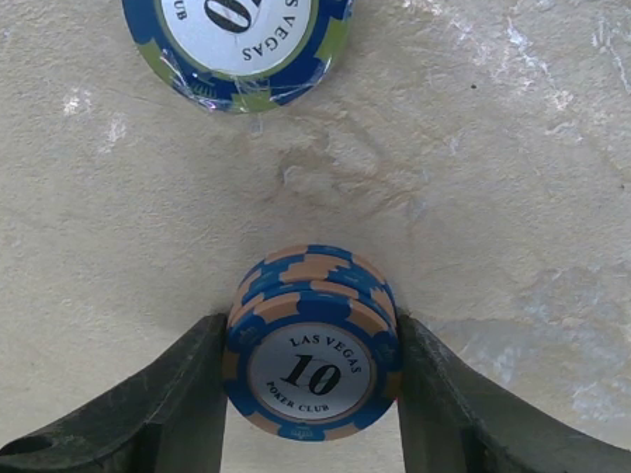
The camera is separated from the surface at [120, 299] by one hundred forty-eight millimetres.
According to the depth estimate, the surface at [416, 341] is one hundred twenty-five millimetres from the camera.
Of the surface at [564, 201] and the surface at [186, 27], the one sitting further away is the surface at [564, 201].
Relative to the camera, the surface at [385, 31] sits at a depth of one hundred twenty millimetres.
